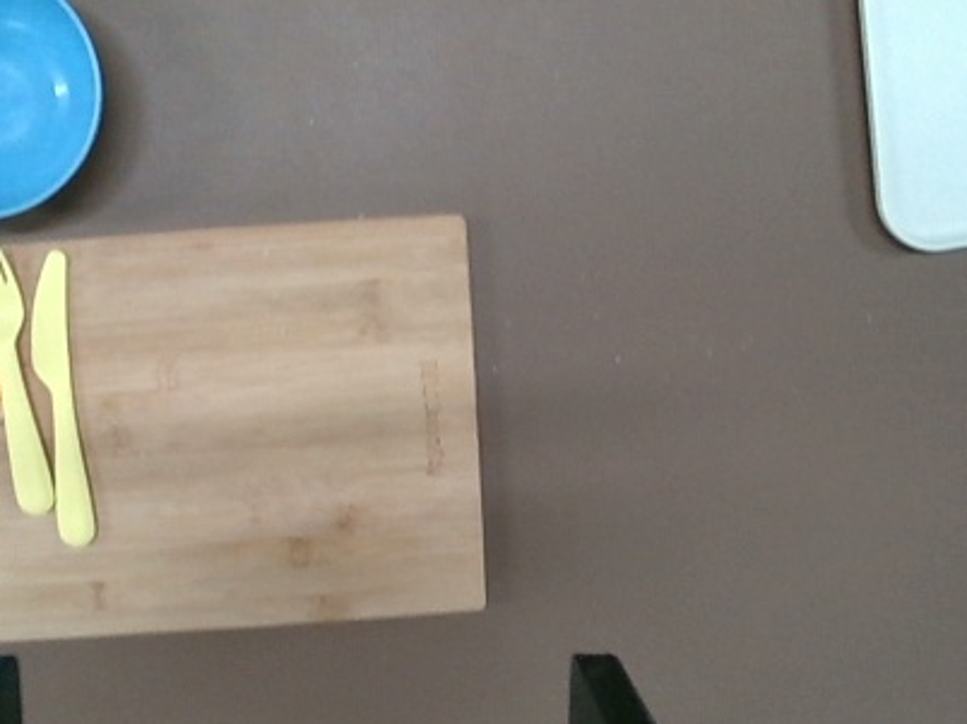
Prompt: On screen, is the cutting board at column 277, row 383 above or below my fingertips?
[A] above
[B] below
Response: [A]

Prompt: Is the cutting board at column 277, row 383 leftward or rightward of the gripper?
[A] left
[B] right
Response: [A]

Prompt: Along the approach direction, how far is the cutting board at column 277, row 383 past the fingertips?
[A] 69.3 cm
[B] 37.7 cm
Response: [B]

